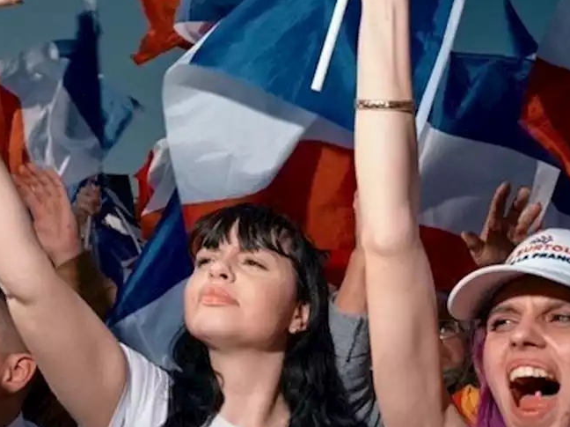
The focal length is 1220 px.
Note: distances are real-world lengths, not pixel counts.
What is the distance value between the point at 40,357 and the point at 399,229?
2.54 ft

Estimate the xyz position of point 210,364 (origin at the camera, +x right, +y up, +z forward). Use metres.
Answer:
(-0.17, -0.35, 2.79)

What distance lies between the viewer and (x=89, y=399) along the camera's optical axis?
8.17 ft

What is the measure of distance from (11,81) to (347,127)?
2.75 meters

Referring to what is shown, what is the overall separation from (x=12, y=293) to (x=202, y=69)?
4.36ft

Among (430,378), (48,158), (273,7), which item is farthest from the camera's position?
(48,158)

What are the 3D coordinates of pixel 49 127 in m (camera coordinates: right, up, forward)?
(-1.14, 0.42, 5.86)

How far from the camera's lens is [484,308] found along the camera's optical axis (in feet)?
8.33

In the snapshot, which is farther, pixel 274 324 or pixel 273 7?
pixel 273 7

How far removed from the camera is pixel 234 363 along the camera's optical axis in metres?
2.73

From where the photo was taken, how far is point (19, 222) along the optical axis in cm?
244

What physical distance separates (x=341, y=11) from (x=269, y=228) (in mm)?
537

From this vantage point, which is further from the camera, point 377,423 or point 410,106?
point 377,423

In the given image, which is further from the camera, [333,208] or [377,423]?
[333,208]

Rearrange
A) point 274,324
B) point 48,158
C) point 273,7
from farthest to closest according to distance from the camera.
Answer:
point 48,158
point 273,7
point 274,324

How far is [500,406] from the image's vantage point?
2.35 m

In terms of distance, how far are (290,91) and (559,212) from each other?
129 cm

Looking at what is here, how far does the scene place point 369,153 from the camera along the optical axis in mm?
2336

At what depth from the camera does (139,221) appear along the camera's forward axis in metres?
6.45

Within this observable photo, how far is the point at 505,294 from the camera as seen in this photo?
247cm

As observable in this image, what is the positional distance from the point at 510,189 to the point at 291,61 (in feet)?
2.99

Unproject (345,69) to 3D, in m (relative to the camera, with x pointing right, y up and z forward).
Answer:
(0.17, 0.42, 3.58)

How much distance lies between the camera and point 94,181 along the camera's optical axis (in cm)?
607
